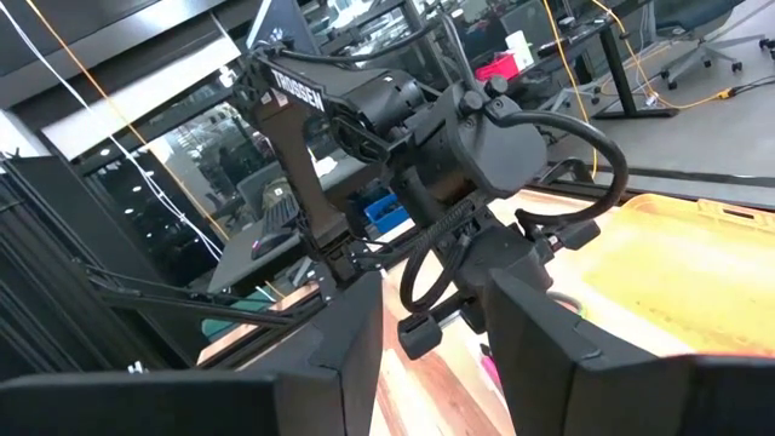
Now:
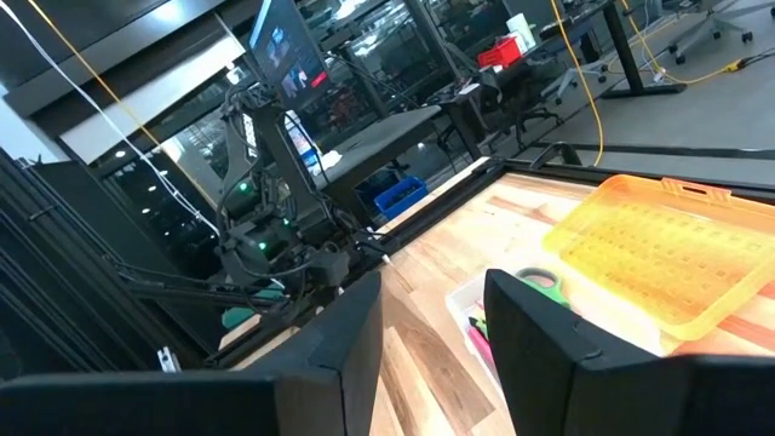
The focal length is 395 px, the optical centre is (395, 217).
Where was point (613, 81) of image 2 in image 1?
[606, 103]
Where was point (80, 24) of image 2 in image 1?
[71, 17]
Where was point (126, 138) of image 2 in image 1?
[112, 136]
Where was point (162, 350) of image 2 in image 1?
[134, 365]
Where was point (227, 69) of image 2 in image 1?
[219, 72]
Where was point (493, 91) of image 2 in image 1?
hidden
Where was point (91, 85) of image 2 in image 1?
[78, 80]
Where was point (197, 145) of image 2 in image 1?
[186, 147]
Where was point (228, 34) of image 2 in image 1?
[223, 35]
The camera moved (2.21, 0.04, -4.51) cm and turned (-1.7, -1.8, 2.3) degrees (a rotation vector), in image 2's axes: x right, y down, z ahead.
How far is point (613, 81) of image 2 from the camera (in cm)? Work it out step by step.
Same point in image 1: (606, 103)
Lens distortion: small
Corrected for the turn = (606, 103) rotated by (1.7, 1.8, -2.3) degrees = (619, 79)
Disparity in x = 619 - 613 = 6 px, too small to triangulate
Depth ≈ 335.9 cm
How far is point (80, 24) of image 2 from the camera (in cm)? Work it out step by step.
Same point in image 1: (71, 17)
Lens distortion: small
Corrected for the turn = (71, 17) rotated by (1.7, 1.8, -2.3) degrees = (79, 20)
Disparity in y = 20 - 24 = -4 px, too small to triangulate
Depth ≈ 288.3 cm
